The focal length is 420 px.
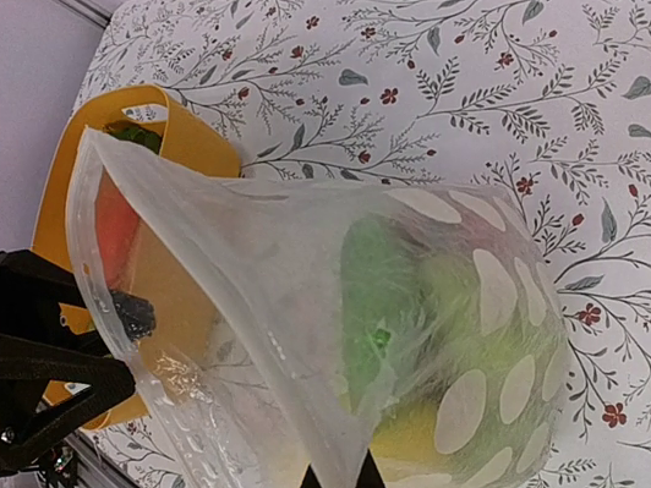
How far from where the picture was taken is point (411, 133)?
13.10 inches

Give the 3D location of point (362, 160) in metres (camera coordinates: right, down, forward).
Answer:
(0.032, -0.071, 0.349)

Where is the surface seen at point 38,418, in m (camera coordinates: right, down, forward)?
(-0.118, 0.072, 0.134)

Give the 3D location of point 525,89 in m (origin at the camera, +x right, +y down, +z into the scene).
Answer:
(0.160, -0.123, 0.293)

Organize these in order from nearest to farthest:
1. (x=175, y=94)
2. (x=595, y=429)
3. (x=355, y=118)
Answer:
(x=595, y=429)
(x=355, y=118)
(x=175, y=94)

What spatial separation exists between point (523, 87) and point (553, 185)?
0.086 meters

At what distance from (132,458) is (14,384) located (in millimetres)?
366

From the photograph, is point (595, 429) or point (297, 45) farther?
point (297, 45)

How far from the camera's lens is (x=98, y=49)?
2.119ft

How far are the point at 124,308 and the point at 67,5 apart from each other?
2.639ft

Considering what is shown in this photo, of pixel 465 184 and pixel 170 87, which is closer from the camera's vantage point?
pixel 465 184

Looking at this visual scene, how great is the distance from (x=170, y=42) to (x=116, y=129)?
189 mm

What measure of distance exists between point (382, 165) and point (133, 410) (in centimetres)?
29.7

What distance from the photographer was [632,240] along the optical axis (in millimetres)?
240

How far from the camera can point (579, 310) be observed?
251mm

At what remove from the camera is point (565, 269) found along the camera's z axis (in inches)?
10.24

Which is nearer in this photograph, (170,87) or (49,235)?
(49,235)

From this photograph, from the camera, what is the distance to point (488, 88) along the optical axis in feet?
1.008

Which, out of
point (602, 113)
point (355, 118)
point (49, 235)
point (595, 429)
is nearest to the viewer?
point (595, 429)

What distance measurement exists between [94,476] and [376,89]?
0.593 metres

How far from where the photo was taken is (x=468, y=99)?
31.4 centimetres

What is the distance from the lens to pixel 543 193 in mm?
276

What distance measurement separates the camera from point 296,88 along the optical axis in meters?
0.398
